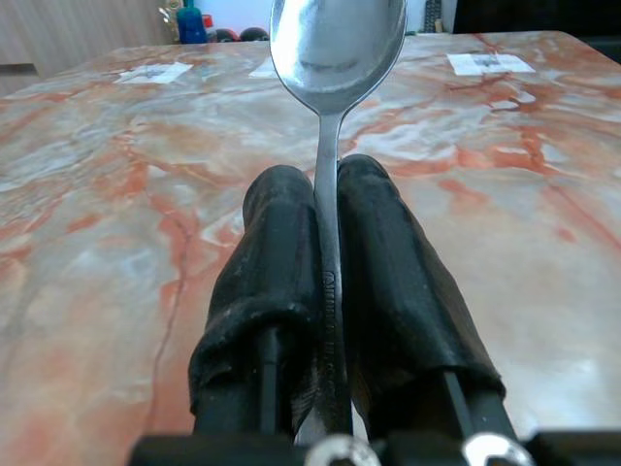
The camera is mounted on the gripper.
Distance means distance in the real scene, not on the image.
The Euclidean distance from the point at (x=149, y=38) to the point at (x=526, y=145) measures 1.164 m.
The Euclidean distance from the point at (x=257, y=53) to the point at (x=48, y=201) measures 0.512 m.
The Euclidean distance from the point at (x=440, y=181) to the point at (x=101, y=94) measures 0.528 m.
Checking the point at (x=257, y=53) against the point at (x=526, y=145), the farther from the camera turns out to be the point at (x=257, y=53).
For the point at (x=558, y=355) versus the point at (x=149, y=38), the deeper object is the point at (x=149, y=38).
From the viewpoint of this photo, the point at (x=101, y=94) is 0.580 m away.
